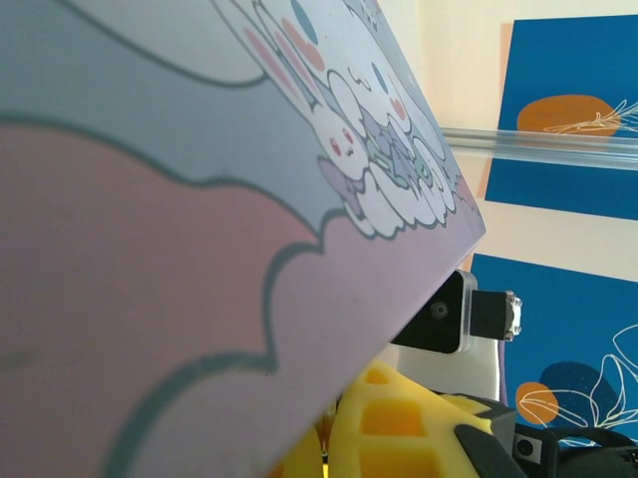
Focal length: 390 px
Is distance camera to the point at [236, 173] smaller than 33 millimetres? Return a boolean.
false
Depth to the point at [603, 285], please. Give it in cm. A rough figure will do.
64 centimetres
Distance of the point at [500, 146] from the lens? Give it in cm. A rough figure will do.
77 centimetres
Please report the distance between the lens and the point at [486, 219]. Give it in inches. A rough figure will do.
29 inches
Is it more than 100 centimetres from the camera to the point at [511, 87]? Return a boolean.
false
